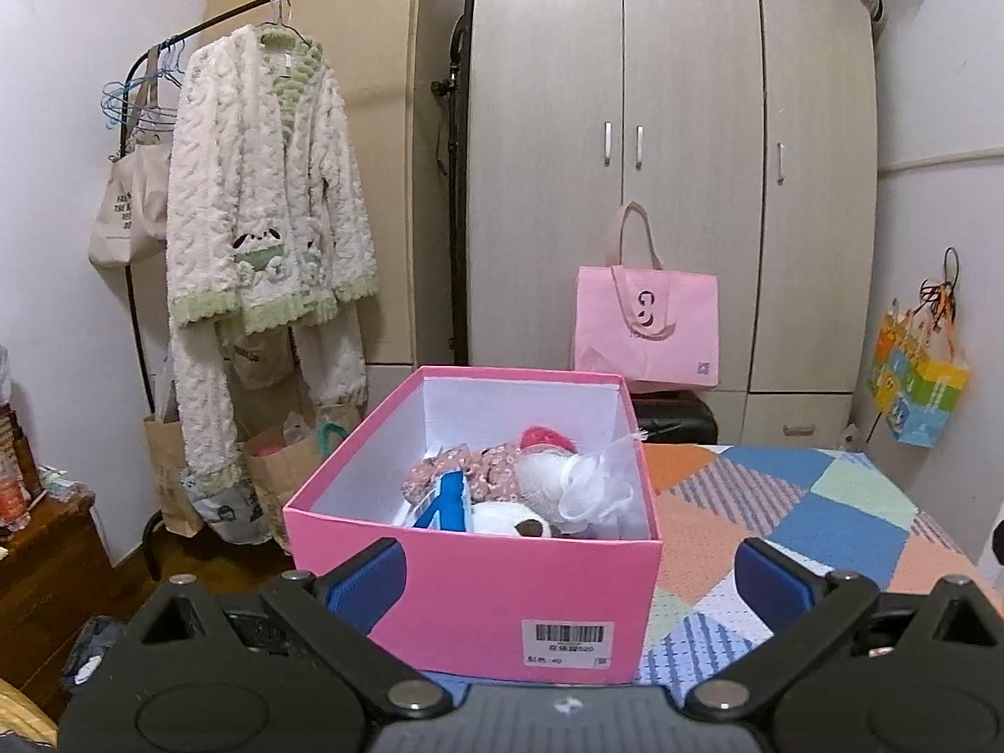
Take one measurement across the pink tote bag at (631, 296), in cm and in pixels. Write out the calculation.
Physical size ≈ 31.3 cm
Opposite edges: (576, 296), (717, 296)
Apparent size = 717 - 576 = 141 px
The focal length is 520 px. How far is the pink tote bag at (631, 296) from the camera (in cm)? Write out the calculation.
Distance from the camera = focal length × physical size / apparent size = 520 × 31.3 / 141 = 115.4 cm
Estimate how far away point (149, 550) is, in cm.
114.0
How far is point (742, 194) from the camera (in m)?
1.107
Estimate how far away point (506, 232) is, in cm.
112.2
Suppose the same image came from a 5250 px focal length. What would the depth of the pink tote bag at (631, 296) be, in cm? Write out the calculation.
Distance from the camera = focal length × physical size / apparent size = 5250 × 31.3 / 141 = 1165.4 cm
